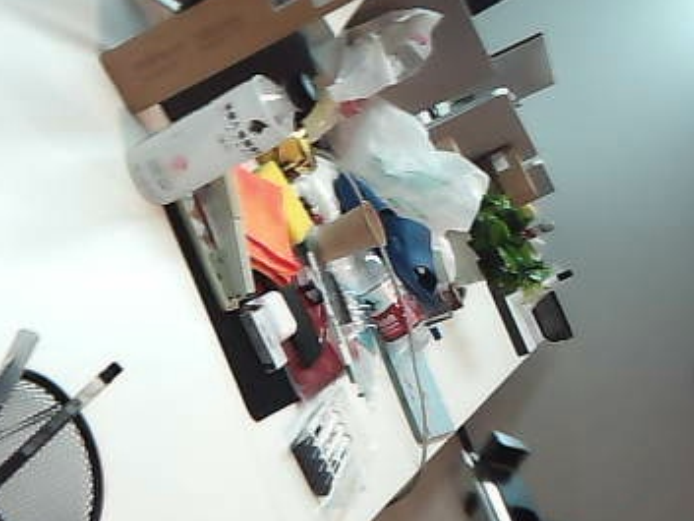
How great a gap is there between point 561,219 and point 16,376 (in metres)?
4.427

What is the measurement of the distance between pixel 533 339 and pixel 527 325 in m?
0.072

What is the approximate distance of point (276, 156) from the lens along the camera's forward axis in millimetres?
1254

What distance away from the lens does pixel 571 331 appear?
14.737ft

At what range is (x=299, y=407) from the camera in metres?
1.005

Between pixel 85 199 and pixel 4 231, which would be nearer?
pixel 4 231

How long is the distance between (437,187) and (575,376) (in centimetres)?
321.8

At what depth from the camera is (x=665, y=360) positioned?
4.518 m

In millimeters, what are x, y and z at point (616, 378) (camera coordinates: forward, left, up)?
(4587, -1385, -607)

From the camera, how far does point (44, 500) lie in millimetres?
432

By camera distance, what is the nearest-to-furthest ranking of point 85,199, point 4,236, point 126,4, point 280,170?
point 4,236, point 85,199, point 126,4, point 280,170

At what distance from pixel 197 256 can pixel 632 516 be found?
13.952 ft

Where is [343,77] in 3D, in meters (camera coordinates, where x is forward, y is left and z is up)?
(1.379, 0.006, 0.283)

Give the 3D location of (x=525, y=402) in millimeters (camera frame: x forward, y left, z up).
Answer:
(4718, -947, -750)

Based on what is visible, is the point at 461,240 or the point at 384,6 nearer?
the point at 384,6

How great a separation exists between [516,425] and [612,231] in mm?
1144

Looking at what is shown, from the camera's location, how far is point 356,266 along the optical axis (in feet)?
4.713

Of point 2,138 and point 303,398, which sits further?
point 303,398

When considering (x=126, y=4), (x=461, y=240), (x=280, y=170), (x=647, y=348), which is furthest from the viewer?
(x=647, y=348)

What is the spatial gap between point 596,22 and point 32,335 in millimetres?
4552

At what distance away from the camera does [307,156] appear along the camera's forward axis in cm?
127.1

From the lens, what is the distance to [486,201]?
2055 millimetres

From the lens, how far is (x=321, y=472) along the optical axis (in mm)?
938
